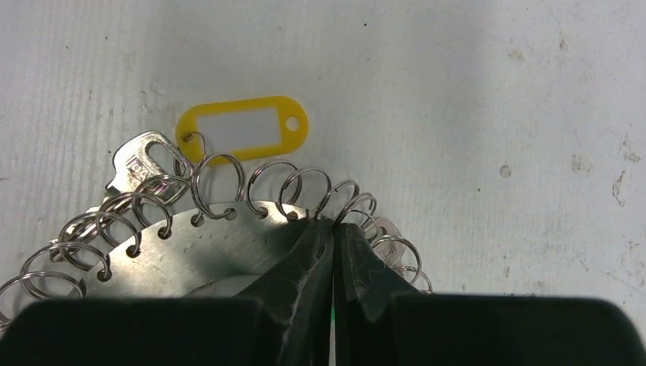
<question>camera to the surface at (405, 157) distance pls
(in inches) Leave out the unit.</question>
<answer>6.7</answer>
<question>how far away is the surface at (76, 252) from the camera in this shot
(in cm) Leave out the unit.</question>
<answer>13.4</answer>
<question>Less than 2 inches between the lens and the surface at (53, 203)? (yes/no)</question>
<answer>No.</answer>
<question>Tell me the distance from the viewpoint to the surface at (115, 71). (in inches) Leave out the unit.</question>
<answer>5.5</answer>
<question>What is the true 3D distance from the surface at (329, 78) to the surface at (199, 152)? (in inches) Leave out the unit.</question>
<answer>2.3</answer>
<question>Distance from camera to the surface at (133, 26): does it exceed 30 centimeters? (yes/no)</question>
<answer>No.</answer>
